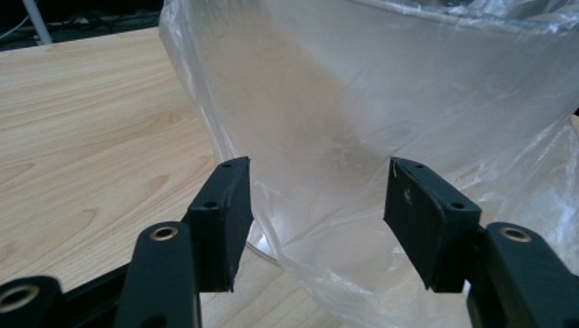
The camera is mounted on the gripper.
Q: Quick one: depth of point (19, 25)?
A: about 1413mm
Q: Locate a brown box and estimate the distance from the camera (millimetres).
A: I don't see a brown box.
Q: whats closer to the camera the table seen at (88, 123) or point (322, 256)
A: point (322, 256)
